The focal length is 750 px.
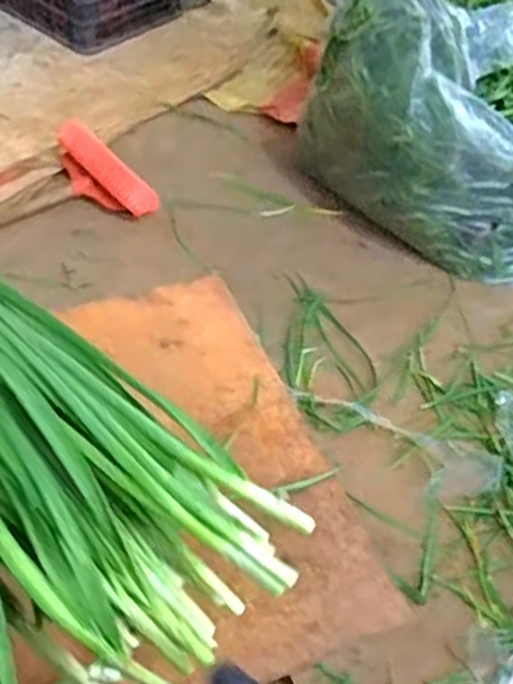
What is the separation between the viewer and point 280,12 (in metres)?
1.810

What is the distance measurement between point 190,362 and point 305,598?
25.5cm

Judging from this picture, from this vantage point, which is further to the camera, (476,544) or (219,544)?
(476,544)

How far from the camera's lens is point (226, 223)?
53.07 inches

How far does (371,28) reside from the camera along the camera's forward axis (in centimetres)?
117.1

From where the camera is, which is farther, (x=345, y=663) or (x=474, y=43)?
(x=474, y=43)

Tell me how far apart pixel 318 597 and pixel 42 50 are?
1464mm

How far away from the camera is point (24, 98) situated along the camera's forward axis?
154.2 centimetres

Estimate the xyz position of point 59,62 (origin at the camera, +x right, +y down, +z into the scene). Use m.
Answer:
(-0.411, -0.574, 1.655)

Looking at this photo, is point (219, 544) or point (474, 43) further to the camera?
point (474, 43)

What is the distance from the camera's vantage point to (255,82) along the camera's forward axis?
65.69 inches

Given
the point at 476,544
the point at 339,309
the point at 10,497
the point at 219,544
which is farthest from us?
the point at 339,309

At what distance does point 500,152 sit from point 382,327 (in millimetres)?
302

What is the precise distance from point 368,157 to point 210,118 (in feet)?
1.493

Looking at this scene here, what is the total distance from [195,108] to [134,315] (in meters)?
0.957

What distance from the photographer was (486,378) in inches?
45.67

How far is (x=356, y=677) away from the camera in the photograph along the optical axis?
0.843 m

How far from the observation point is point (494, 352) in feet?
3.955

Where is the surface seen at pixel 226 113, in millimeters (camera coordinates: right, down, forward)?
(-61, -452, 1586)

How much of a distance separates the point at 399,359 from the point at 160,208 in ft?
1.625

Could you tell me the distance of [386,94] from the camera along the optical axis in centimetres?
116.6

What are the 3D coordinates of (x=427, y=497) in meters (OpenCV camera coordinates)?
(0.233, 0.213, 1.004)

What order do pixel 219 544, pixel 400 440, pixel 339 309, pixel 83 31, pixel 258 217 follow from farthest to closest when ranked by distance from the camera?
1. pixel 83 31
2. pixel 258 217
3. pixel 339 309
4. pixel 400 440
5. pixel 219 544
